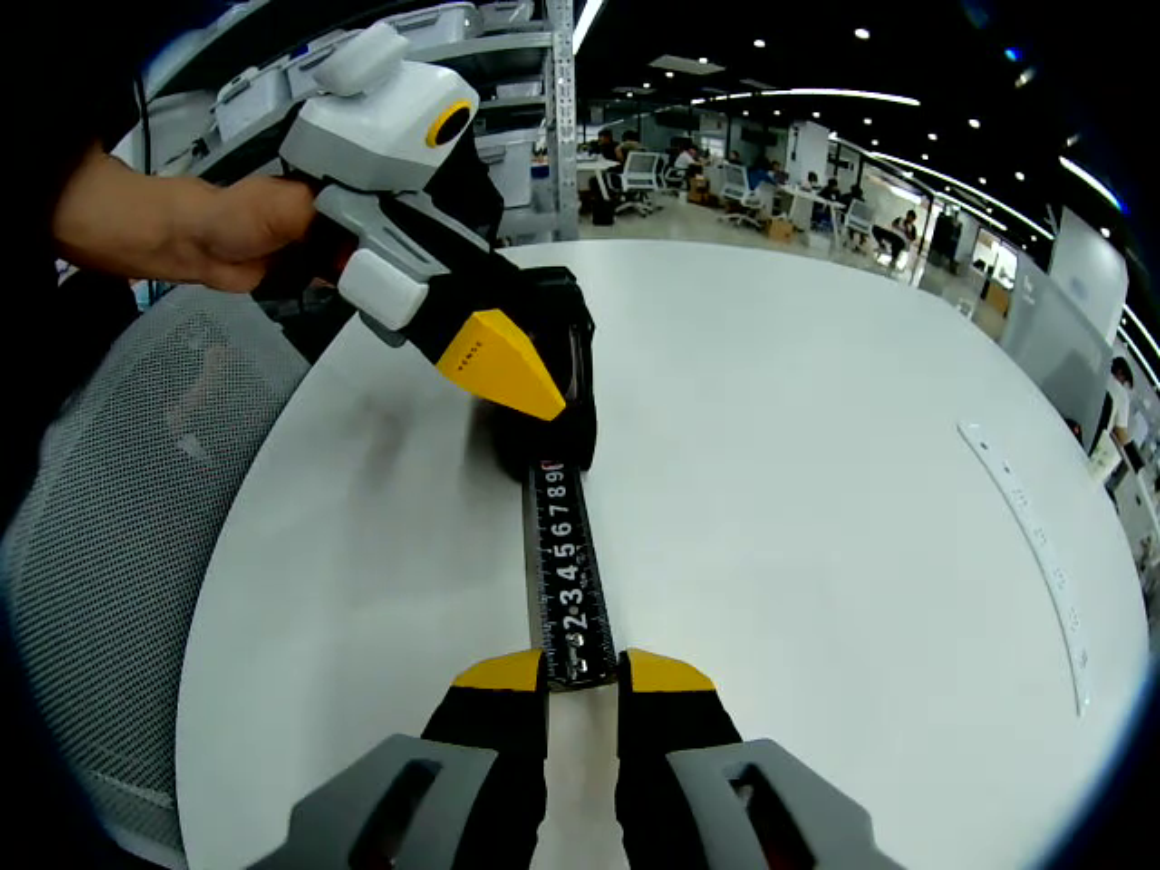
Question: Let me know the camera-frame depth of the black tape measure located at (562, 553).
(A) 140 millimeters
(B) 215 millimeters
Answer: (A) 140 millimeters

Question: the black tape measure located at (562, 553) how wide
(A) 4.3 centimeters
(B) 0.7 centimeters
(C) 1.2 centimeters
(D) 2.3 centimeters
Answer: (D) 2.3 centimeters

